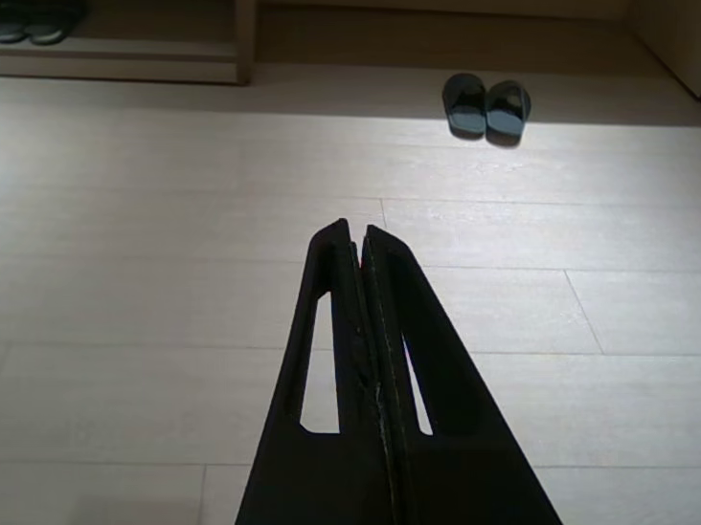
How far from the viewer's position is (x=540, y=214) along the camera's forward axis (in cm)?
125.7

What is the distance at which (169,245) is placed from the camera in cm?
108.6

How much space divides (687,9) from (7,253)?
1.78 meters

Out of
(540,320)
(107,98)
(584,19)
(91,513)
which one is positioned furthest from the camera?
(584,19)

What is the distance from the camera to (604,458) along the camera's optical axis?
2.819 ft

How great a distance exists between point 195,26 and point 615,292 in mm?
1196

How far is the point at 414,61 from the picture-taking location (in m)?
1.71

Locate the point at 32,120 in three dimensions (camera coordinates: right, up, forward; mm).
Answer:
(-713, 318, 1337)

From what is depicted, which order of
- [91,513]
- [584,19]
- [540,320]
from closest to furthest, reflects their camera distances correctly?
[91,513] < [540,320] < [584,19]

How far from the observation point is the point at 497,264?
3.726ft

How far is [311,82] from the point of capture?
157.4 centimetres

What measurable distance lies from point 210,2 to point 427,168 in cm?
85.4

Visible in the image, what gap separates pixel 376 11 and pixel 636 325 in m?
1.32

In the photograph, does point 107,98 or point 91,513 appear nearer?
point 91,513

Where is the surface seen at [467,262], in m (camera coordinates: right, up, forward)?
(0.208, 0.000, 1.132)

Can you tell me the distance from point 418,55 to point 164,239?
0.99 m

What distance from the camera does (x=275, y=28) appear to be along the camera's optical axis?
179.6cm

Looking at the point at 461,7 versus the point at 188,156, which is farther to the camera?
the point at 461,7

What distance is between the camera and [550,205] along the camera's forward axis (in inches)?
50.71

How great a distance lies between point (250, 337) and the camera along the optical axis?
3.112ft

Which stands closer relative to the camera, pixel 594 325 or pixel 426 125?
pixel 594 325

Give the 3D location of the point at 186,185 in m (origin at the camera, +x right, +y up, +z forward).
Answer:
(-0.330, 0.154, 1.220)

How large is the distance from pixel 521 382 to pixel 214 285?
1.676 ft
